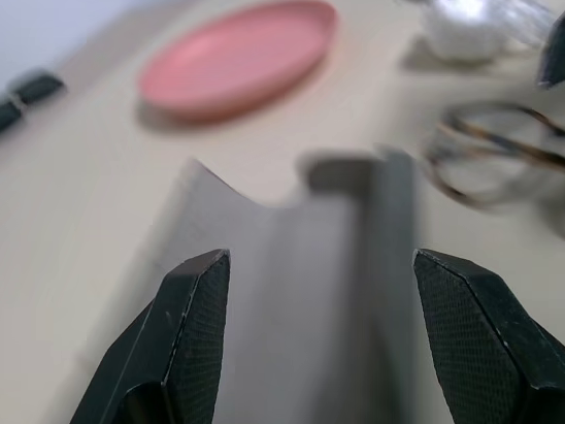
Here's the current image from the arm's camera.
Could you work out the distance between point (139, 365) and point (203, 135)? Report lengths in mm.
264
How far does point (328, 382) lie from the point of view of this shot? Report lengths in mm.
139
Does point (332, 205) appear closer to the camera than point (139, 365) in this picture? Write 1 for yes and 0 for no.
0
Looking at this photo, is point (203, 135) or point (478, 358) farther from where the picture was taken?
point (203, 135)
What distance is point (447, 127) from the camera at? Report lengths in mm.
226
